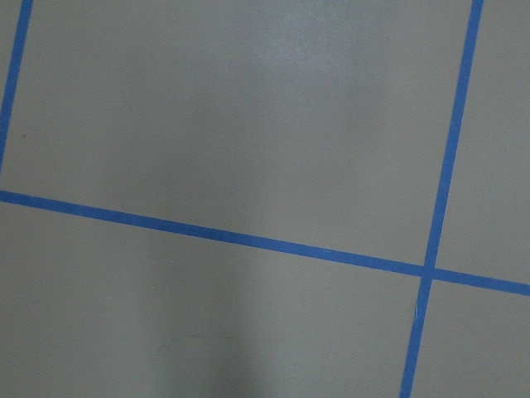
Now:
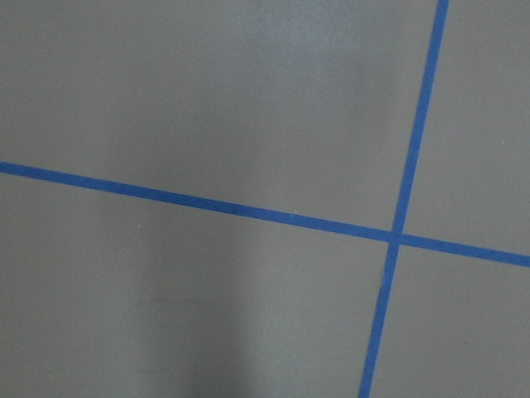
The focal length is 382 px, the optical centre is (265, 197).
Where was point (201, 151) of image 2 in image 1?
[231, 185]
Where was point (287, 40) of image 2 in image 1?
[317, 73]
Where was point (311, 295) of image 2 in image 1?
[343, 331]
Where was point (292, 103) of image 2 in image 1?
[322, 136]
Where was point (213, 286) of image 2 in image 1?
[243, 322]
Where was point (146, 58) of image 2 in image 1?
[175, 92]
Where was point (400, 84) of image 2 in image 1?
[432, 117]
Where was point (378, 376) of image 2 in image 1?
out of view
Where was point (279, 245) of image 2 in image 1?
[310, 280]
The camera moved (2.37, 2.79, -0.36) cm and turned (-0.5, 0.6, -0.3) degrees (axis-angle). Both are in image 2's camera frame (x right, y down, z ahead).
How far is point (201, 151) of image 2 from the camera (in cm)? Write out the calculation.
Match in image 1: (231, 185)
Lens distortion: small
With the camera's turn undone = (231, 185) rotated by (0.5, -0.6, 0.3) degrees = (227, 181)
Shift in y = 181 - 151 = 30 px
Pixels from centre = 181 - 197 = -16 px
Depth = (focal length · move down - pixels from centre · move ahead) / shift = (382 · 2.79 - (-16) · (-0.36)) / 30 = (1065.78 - 5.76) / 30 = 1060.02 / 30 = 35.3 cm
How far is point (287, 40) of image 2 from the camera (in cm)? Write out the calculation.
Match in image 1: (317, 73)
Lens distortion: small
With the camera's turn undone = (317, 73) rotated by (0.5, -0.6, 0.3) degrees = (314, 70)
Shift in y = 70 - 40 = 30 px
Pixels from centre = 70 - 197 = -127 px
Depth = (focal length · move down - pixels from centre · move ahead) / shift = (382 · 2.79 - (-127) · (-0.36)) / 30 = (1065.78 - 45.72) / 30 = 1020.06 / 30 = 34.0 cm
